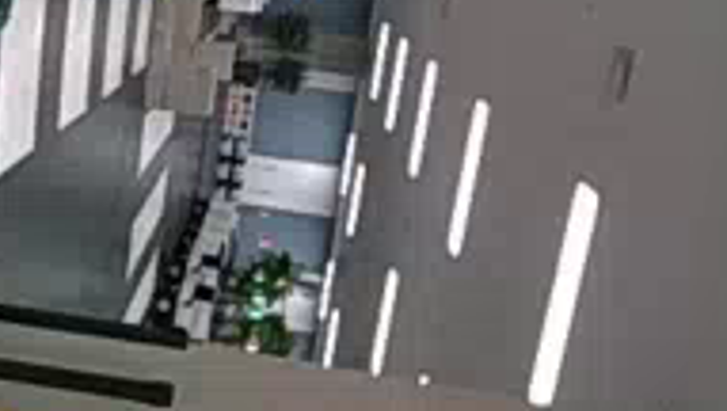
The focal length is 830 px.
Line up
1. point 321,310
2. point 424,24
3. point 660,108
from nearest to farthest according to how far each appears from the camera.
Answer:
point 660,108
point 424,24
point 321,310

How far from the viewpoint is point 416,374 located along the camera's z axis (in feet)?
24.67

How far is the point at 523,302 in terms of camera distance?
515.5 centimetres

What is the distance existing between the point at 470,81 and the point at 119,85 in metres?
3.07

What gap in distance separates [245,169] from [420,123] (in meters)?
5.64

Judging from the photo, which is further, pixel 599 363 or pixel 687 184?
pixel 599 363

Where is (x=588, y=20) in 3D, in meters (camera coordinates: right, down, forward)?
(1.199, -1.017, 4.685)

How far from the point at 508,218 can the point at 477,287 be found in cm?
71.5

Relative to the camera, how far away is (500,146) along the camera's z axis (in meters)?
6.04

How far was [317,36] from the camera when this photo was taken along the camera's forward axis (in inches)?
525.98

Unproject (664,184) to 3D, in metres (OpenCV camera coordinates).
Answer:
(1.211, -0.100, 3.663)

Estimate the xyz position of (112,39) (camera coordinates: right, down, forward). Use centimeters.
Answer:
(-153.2, -101.1, 482.3)

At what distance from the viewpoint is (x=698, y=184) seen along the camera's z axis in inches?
133.91

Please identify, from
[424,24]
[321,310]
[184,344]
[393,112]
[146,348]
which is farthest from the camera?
[321,310]

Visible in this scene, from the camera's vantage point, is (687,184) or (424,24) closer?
(687,184)

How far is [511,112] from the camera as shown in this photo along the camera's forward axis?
5882 millimetres

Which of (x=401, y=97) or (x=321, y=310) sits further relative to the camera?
(x=321, y=310)

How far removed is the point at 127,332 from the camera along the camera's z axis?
9.047ft

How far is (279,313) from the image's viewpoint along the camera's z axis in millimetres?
11109

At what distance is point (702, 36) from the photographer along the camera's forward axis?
11.404 feet

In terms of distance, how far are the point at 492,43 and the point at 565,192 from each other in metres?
2.19

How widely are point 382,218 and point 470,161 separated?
152.83 inches

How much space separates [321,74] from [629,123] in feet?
32.04
